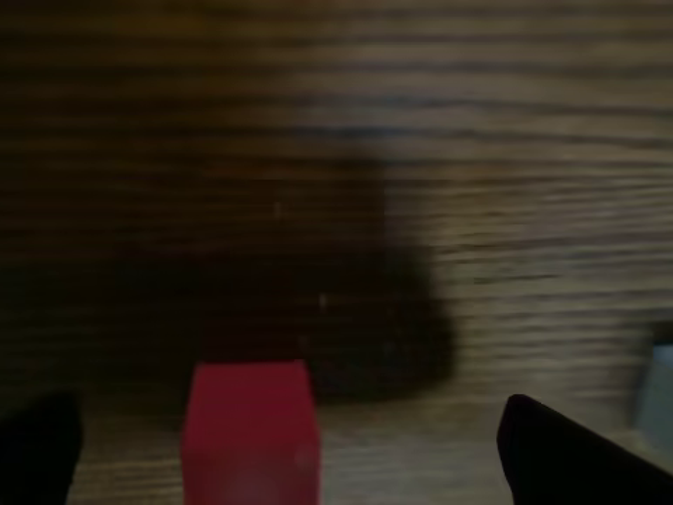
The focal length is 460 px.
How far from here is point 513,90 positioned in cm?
9.8

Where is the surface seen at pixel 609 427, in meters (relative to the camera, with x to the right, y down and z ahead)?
(0.072, 0.047, 0.130)

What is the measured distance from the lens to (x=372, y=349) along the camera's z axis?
111 mm

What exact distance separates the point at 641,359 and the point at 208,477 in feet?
0.36

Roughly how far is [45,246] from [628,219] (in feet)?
0.43

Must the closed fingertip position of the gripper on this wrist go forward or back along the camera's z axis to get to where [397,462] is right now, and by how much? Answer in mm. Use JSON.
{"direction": "forward", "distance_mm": 27}

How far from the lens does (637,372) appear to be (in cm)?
12.5

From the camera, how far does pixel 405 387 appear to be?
11.6 cm

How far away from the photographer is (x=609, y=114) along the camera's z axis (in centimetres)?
10.3

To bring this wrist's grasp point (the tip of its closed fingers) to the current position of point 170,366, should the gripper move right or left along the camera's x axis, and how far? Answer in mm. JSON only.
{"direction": "left", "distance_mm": 28}

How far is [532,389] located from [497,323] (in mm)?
22

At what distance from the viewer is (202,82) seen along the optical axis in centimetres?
8.7

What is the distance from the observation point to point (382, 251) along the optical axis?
0.10 m

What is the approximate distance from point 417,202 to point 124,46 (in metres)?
0.07

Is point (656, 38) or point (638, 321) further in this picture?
point (638, 321)

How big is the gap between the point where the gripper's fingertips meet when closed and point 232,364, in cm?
2.0

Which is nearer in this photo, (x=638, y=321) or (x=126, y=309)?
(x=126, y=309)

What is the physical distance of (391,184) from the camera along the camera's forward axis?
99 mm

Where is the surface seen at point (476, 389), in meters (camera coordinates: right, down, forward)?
(0.035, 0.035, 0.119)

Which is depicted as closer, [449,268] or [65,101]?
[65,101]

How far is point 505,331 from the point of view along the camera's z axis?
0.378ft

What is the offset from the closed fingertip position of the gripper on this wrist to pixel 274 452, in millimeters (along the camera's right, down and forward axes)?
(-1, 1, -13)

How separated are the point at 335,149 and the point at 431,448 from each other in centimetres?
8.2

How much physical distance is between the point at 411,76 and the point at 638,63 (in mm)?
48

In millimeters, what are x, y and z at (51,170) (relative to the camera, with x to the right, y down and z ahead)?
(-58, -17, 86)
